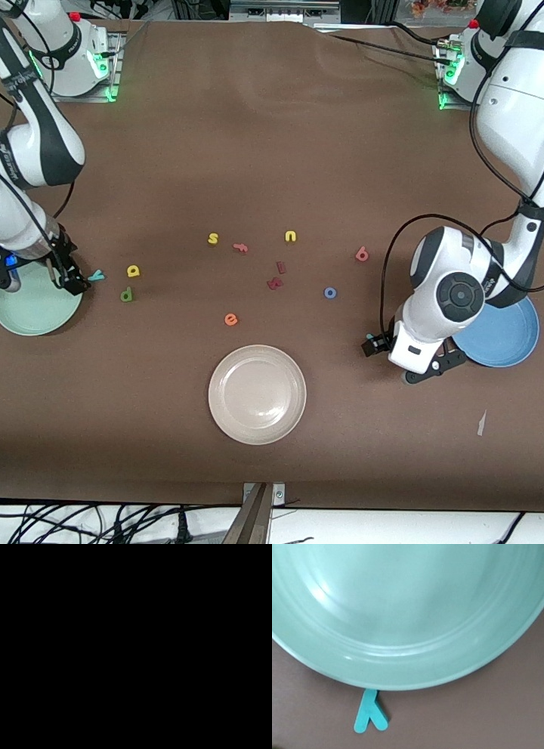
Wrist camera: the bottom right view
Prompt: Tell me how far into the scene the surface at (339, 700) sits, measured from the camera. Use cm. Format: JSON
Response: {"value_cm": 22.4}

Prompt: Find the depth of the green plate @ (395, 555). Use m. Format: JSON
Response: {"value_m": 0.205}

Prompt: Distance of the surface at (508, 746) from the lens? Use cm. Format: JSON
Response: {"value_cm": 24.2}

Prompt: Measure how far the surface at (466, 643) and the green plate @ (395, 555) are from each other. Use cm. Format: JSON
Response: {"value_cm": 7.1}

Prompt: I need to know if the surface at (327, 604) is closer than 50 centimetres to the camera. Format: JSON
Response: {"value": true}

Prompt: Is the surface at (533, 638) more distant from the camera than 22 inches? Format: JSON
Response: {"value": false}

